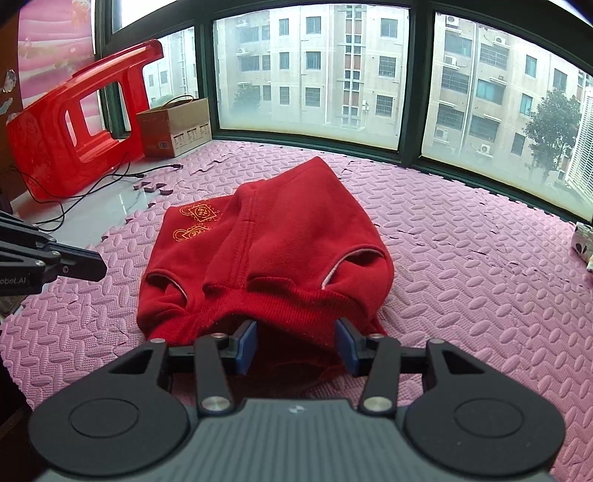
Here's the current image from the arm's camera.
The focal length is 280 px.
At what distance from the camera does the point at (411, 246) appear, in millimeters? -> The camera is 339mm from the point at (411, 246).
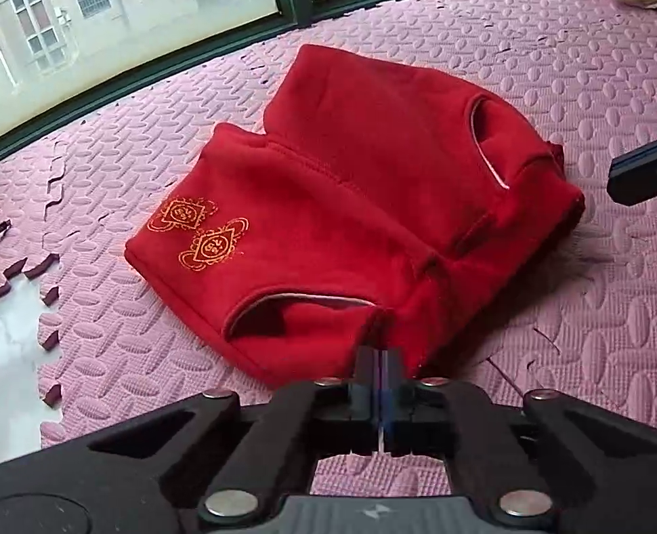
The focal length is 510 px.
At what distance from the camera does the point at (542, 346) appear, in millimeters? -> The camera is 258mm from the point at (542, 346).
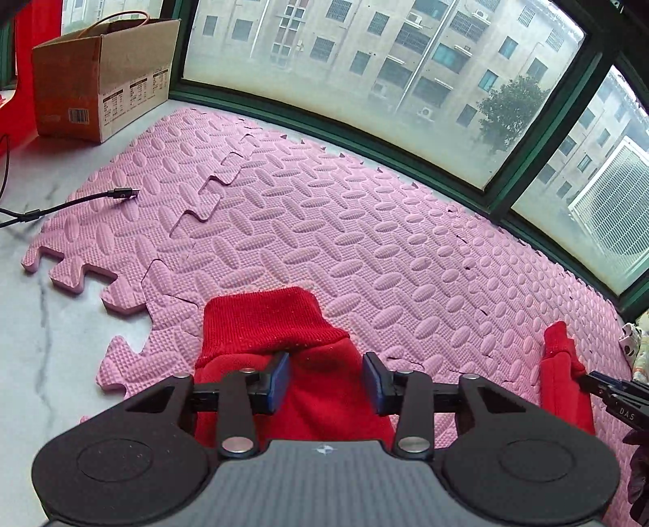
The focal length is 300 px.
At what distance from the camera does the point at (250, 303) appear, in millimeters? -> The camera is 170mm from the point at (250, 303).
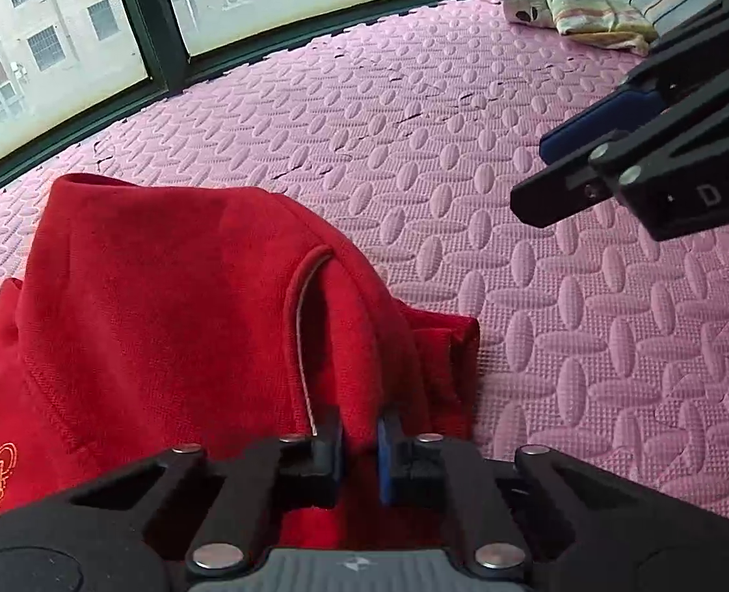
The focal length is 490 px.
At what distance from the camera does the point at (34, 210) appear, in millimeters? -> The camera is 395mm from the point at (34, 210).
